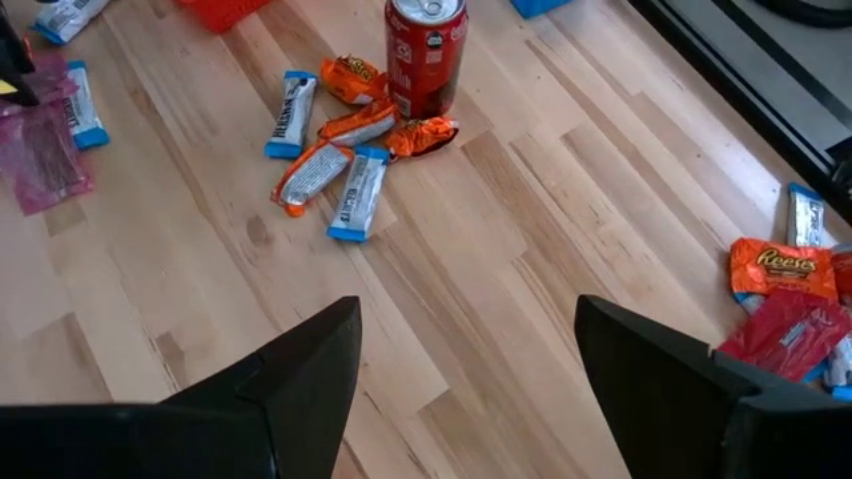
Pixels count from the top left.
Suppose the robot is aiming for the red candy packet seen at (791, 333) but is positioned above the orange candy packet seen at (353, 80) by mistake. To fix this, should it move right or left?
Right.
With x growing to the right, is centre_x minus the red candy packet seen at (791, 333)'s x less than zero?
Yes.
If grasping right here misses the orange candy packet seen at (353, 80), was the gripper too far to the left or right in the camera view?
Right.
